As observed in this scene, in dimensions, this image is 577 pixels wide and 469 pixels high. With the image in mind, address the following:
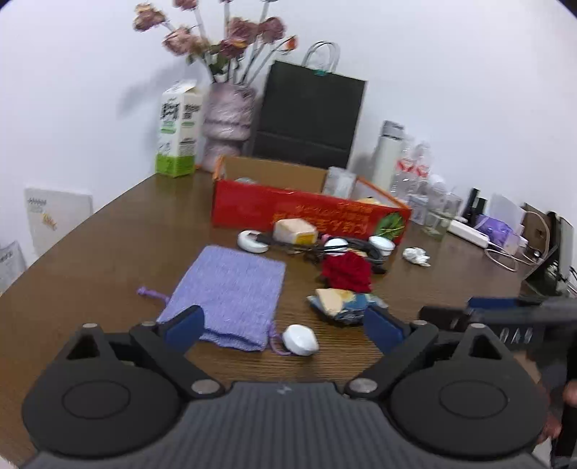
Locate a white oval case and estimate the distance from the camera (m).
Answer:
(299, 340), 0.193 m

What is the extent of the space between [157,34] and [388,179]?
0.822 metres

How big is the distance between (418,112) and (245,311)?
0.826 m

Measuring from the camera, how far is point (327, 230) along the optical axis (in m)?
0.407

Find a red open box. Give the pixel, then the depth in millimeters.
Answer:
(307,213), 386 millimeters

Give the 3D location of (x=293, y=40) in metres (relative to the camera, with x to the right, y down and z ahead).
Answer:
(0.015, -0.434, 0.465)

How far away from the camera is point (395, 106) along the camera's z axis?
713 millimetres

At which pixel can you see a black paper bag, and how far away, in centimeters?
(307, 112), 62.4 centimeters

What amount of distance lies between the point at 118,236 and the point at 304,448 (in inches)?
13.43

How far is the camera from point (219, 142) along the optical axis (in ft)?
2.093

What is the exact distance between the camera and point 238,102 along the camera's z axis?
0.592m

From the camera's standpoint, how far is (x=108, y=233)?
0.298 m

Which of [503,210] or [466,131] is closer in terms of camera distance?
[503,210]

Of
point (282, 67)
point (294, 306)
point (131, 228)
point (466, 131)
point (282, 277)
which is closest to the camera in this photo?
point (294, 306)

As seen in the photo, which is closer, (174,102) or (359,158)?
(174,102)

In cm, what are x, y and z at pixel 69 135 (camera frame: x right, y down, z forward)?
(-77.6, -38.0, 67.0)

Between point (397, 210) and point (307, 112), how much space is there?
369 millimetres

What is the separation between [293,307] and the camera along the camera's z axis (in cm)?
25.2

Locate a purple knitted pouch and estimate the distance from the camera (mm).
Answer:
(230, 292), 244 mm

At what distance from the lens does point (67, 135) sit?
2.197ft

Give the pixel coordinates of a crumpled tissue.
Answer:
(417, 256)

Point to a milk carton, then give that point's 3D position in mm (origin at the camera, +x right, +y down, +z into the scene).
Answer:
(178, 134), at (-239, -237, 528)

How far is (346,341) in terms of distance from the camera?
0.725ft
